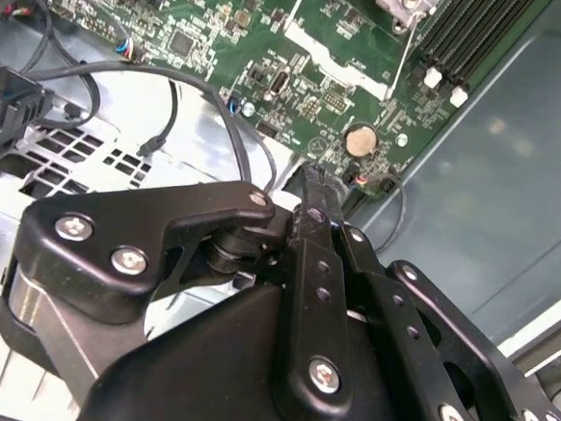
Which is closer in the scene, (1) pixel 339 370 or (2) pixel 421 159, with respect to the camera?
(1) pixel 339 370

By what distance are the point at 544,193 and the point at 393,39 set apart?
11.8 centimetres

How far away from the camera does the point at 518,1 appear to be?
0.205 m

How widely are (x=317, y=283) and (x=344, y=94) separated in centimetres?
17.6

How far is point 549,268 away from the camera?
5.25 inches

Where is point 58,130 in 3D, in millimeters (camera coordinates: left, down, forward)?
(138, -50, 238)

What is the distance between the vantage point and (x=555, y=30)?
0.196 meters

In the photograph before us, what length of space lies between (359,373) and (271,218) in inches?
2.00

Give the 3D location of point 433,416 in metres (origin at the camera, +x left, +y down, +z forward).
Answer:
(-0.026, 0.035, 0.064)

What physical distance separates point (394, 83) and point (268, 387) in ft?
0.668

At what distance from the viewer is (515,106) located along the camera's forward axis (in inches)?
7.77

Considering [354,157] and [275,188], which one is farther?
[275,188]

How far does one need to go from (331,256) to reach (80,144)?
205 mm

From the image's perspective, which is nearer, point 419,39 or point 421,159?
point 419,39

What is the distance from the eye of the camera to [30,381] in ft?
1.358

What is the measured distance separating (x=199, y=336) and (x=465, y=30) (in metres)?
0.223

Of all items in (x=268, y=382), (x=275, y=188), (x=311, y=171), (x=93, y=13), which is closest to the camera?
(x=268, y=382)

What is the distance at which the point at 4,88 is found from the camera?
0.170 metres

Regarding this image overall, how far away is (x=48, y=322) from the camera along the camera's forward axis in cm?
6.7

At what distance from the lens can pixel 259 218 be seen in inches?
4.26

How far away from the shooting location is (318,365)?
6.4cm

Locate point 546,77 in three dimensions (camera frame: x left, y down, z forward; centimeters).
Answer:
(-13.3, -6.7, 18.7)

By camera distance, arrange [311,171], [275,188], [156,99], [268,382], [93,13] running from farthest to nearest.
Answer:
[275,188], [156,99], [93,13], [311,171], [268,382]
